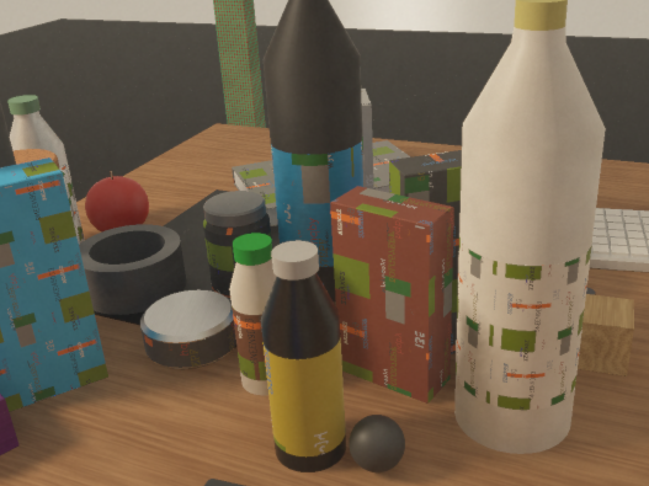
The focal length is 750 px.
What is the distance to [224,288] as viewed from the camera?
0.742 meters

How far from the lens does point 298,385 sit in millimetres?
499

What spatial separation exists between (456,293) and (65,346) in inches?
12.86

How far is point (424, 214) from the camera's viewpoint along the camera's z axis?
53.9 cm

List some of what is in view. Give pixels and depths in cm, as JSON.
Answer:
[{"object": "bottle", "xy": [526, 238], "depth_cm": 46.1}, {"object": "box", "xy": [394, 289], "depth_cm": 56.5}]

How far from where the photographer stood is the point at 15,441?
573 millimetres

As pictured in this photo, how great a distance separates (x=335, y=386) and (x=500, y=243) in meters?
0.150

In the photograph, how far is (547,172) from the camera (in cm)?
44.0

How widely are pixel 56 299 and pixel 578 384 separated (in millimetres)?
427

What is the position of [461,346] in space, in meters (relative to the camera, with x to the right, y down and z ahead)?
(0.099, 0.075, 0.536)

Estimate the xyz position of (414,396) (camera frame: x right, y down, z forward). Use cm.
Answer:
(7.2, 12.4, 59.8)

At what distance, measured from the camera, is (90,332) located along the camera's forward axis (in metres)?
0.626

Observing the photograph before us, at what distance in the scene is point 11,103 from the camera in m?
0.783

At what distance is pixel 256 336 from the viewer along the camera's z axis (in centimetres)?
59.0
